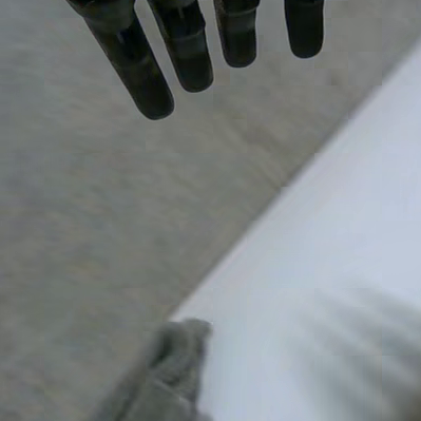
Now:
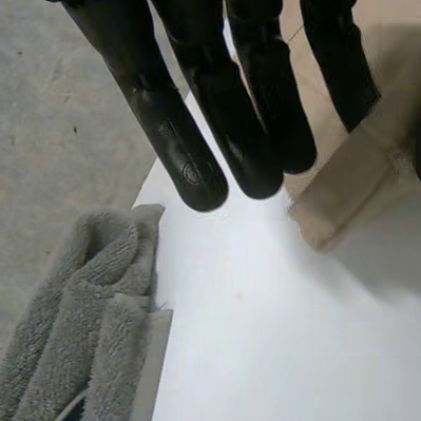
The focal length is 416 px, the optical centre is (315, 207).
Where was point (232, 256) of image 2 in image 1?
[271, 392]
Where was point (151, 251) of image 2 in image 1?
[198, 363]
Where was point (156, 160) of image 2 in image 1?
[207, 278]
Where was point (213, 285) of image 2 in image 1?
[252, 409]
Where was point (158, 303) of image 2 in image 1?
[201, 411]
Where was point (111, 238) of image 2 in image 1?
[176, 348]
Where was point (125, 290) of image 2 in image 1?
[180, 393]
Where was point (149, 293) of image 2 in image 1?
[194, 401]
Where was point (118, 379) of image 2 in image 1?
out of view
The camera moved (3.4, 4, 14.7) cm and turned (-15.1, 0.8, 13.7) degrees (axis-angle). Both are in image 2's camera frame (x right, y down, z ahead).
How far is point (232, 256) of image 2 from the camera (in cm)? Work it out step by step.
In image 1: (271, 392)
Lens distortion: small
Corrected for the turn = (271, 392) rotated by (15.1, -0.8, -13.7) degrees = (298, 278)
Parallax in x = 298 - 232 = 66 px
Pixels from centre = 298 - 315 = -17 px
Depth = (focal length * move right - pixels from centre * move ahead) / parallax = (416 * 3.4 - (-17) * 14.7) / 66 = (1414.4 - (-249.9)) / 66 = 1664.3 / 66 = 25.2 cm
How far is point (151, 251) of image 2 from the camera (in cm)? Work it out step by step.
In image 1: (198, 363)
Lens distortion: small
Corrected for the turn = (198, 363) rotated by (15.1, -0.8, -13.7) degrees = (225, 270)
Parallax in x = 225 - 151 = 74 px
Pixels from centre = 225 - 315 = -90 px
Depth = (focal length * move right - pixels from centre * move ahead) / parallax = (416 * 3.4 - (-90) * 14.7) / 74 = (1414.4 - (-1323)) / 74 = 2737.4 / 74 = 37.0 cm
